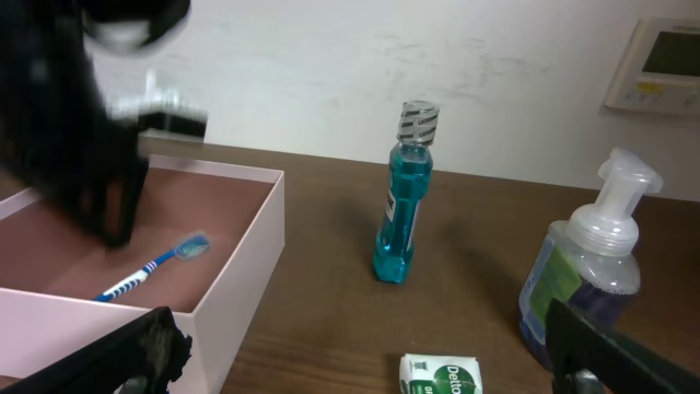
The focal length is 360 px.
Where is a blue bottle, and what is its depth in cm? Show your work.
Pixel: (409, 157)
Opposite edges: (388, 189), (424, 195)
Apparent span = √((424 - 388)² + (195 - 189)²) = 36 px
Actual span ≈ 3.2 cm
Depth = focal length × actual span / apparent span = 360 × 3.2 / 36 = 32.0 cm
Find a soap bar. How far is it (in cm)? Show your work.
Pixel: (431, 373)
Opposite edges: (399, 373), (479, 373)
Apparent span = 479 - 399 = 80 px
Actual span ≈ 5.4 cm
Depth = focal length × actual span / apparent span = 360 × 5.4 / 80 = 24.3 cm
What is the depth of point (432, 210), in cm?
50.1
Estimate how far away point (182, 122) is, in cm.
29.6
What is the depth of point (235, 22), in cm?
54.4
